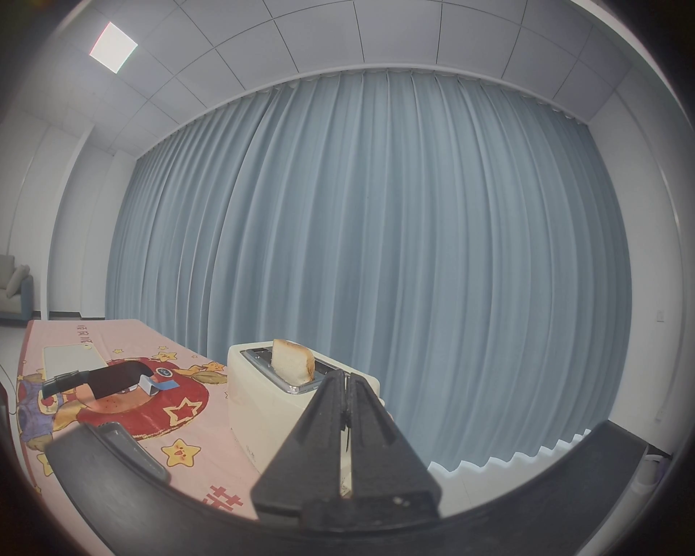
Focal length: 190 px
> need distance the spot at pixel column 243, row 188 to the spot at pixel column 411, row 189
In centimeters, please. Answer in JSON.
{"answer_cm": 105.4}
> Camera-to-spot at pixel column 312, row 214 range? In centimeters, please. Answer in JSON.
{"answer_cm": 94.5}
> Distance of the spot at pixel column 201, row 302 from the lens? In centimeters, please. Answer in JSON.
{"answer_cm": 104.9}
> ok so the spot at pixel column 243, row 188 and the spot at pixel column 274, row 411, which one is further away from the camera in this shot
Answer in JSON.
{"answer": "spot at pixel column 243, row 188"}
